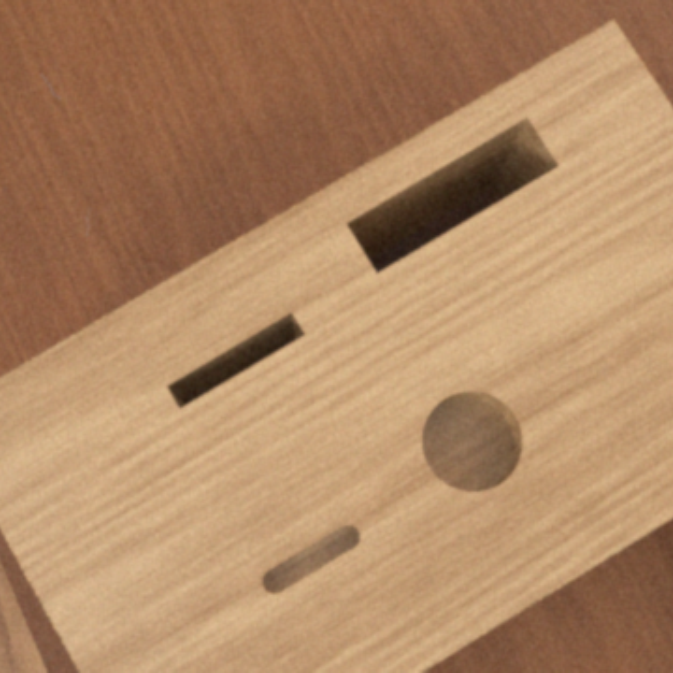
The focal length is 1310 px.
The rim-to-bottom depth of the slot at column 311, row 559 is 0.7 centimeters.
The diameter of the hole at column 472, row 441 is 2.7 centimeters.
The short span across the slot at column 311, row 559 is 0.6 centimeters.
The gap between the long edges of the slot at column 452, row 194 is 1.6 centimeters.
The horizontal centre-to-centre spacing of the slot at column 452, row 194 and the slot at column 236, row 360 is 7.6 centimeters.
